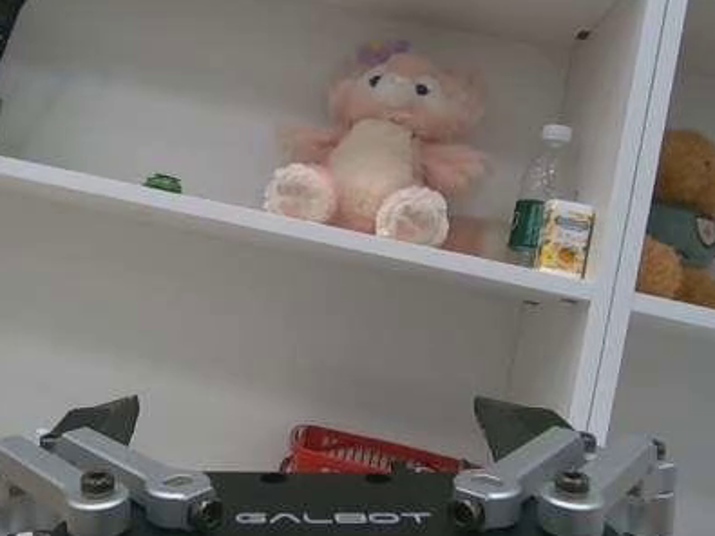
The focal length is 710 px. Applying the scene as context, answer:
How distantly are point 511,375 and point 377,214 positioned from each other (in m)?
0.293

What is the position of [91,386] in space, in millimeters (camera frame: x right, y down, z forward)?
(-354, 159, 913)

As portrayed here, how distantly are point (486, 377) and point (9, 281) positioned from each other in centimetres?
64.6

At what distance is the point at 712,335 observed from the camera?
31.69 inches

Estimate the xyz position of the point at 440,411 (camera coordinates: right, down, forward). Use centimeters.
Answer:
(10.4, 18.5, 93.4)

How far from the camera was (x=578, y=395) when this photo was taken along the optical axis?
706 millimetres

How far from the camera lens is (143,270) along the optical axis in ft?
3.032

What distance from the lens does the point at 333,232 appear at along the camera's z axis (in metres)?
0.700

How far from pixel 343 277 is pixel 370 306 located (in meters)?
0.052

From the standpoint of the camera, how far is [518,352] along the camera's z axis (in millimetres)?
924

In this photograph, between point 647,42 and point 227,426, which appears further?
point 227,426

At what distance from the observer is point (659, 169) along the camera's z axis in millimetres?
872

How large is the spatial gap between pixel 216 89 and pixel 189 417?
1.448ft

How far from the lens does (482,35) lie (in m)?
0.963

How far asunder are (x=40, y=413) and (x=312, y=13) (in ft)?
2.141

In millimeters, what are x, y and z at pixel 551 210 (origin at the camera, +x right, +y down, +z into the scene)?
(196, -59, 753)

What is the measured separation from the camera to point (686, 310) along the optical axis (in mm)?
715

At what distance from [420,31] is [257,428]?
57.1cm

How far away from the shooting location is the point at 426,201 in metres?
0.721

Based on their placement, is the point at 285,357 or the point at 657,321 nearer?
the point at 657,321

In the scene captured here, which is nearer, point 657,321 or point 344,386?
point 657,321
